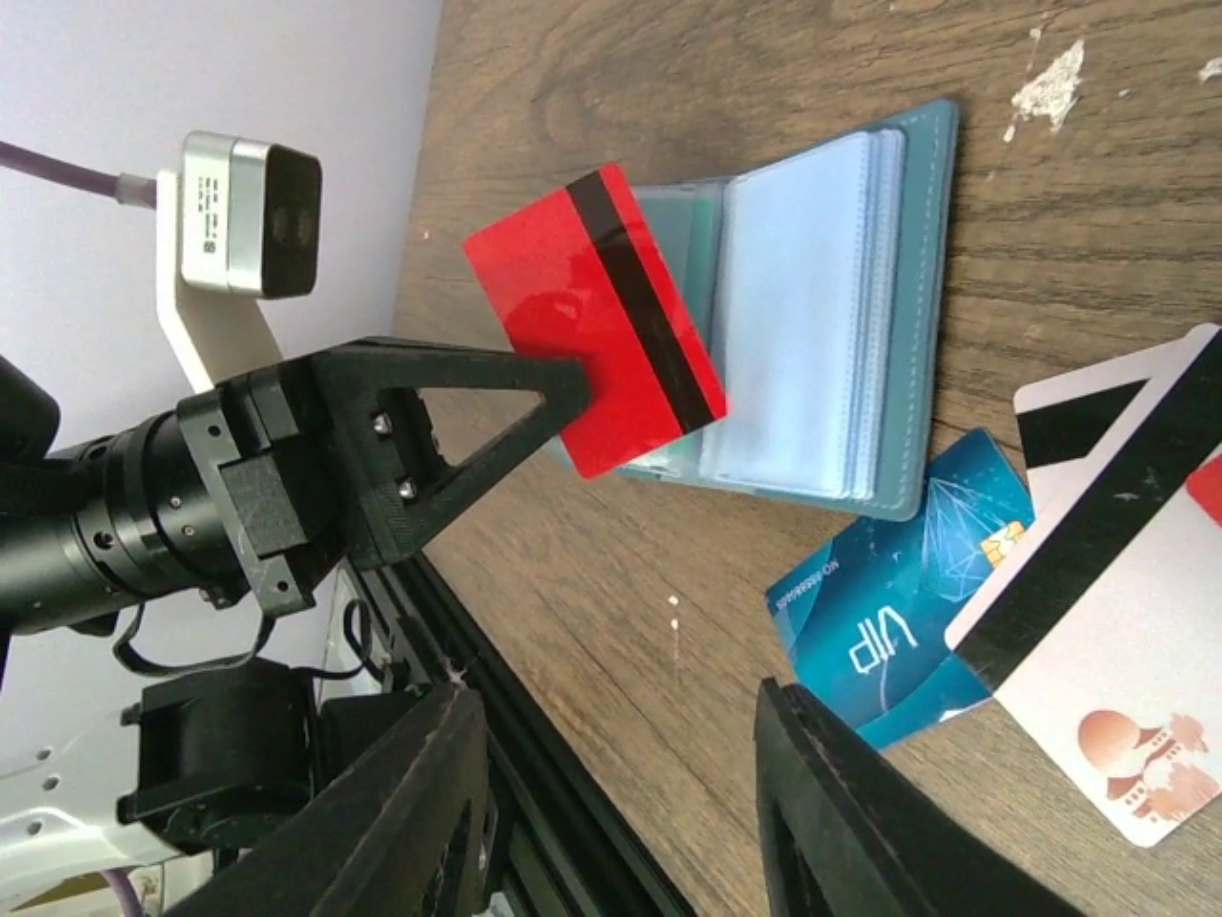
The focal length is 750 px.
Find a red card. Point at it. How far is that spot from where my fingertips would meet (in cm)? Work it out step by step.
Where the fingertips would meet: at (619, 727), depth ≈ 9.5 cm
Red card: at (602, 325), depth ≈ 23.1 cm
Forward = object depth − fingertip depth = 23.1 − 9.5 = 13.6 cm
Right of the fingertips ≈ -0.3 cm
Down from the fingertips ≈ -7.6 cm
Straight-line distance = √(forward² + right² + down²) = √(13.6² + (-0.3)² + (-7.6)²) = 15.6 cm
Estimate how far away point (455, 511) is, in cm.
22.9
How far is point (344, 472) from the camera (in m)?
0.219
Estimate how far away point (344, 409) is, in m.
0.216
